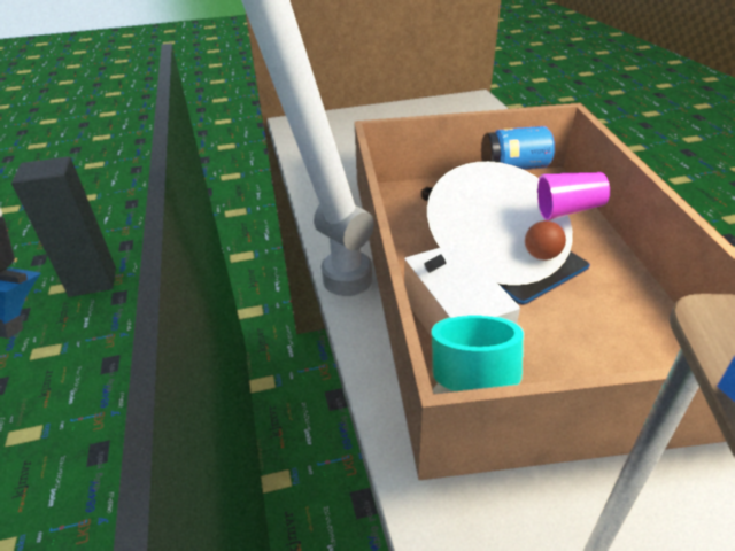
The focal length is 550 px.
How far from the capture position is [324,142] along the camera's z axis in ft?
2.02

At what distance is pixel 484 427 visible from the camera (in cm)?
51.1

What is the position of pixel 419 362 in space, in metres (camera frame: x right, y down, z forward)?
(0.049, 0.082, 0.520)

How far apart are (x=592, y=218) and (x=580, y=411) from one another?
0.47 meters

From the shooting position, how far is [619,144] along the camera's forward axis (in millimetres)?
847

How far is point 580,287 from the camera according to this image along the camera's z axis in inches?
30.33

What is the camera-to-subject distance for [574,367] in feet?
2.16

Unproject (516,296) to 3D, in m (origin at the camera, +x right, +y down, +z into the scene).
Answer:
(0.201, 0.029, 0.748)

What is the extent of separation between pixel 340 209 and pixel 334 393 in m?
0.92

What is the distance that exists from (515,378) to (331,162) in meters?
0.31

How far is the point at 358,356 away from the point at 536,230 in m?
0.30

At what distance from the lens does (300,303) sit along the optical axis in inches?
63.66

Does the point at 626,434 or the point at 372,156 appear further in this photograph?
the point at 372,156

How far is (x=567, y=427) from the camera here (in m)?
0.53

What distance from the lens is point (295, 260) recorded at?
4.972ft

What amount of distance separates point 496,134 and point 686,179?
1859 mm

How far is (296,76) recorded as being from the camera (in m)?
0.55

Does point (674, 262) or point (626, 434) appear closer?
point (626, 434)

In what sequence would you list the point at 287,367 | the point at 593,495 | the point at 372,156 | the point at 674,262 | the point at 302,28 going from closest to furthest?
the point at 593,495
the point at 674,262
the point at 372,156
the point at 302,28
the point at 287,367

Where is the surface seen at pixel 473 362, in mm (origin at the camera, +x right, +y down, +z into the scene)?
(102, 83, 531)

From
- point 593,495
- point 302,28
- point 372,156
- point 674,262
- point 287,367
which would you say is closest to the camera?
point 593,495

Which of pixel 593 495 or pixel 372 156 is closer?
pixel 593 495

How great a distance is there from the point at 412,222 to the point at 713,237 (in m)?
0.42
